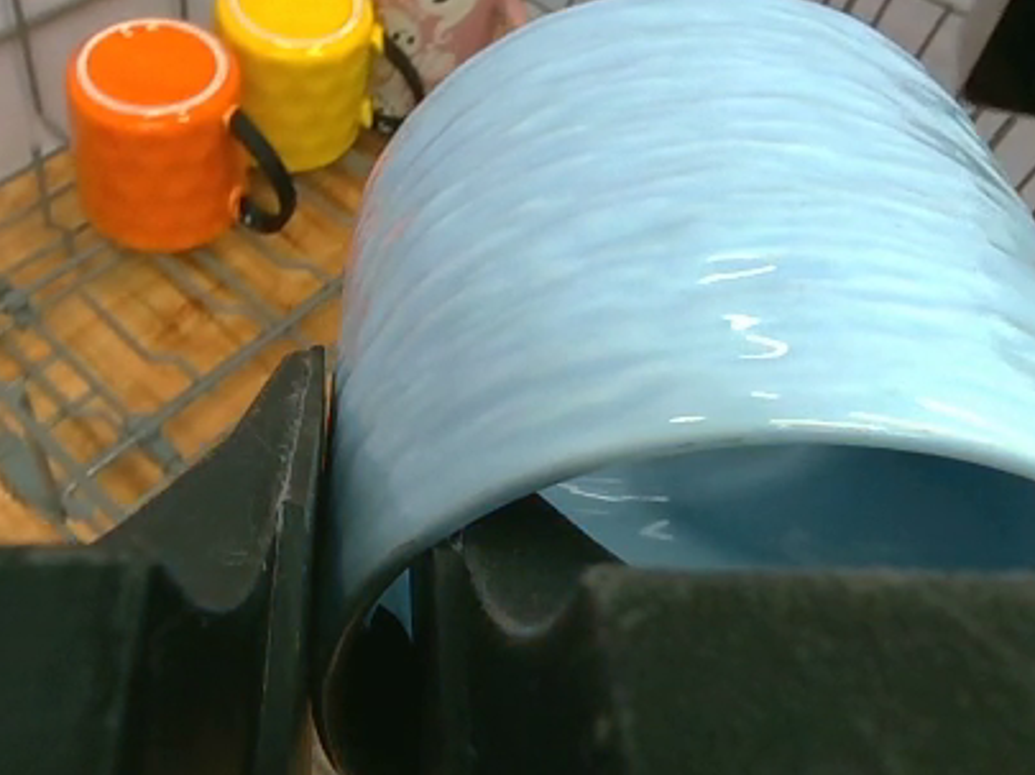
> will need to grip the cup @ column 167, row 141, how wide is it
0.086 meters.
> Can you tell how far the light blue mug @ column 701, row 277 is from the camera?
0.090 meters.
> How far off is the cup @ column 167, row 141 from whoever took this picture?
0.456 meters.
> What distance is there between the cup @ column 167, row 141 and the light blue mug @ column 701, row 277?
0.391 meters.
